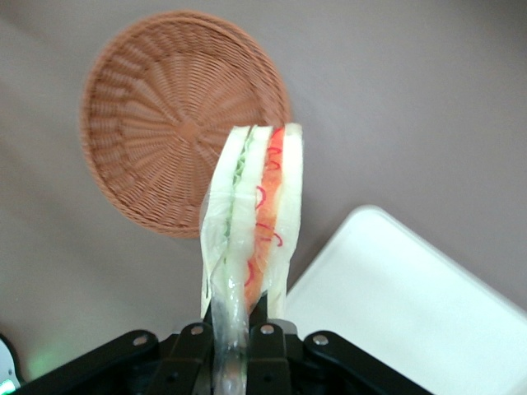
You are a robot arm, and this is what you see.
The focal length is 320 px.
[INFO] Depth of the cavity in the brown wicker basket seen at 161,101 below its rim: 49 mm
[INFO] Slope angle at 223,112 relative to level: 3°
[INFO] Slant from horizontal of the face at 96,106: 56°
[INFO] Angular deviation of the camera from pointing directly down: 11°
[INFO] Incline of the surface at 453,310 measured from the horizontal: 0°
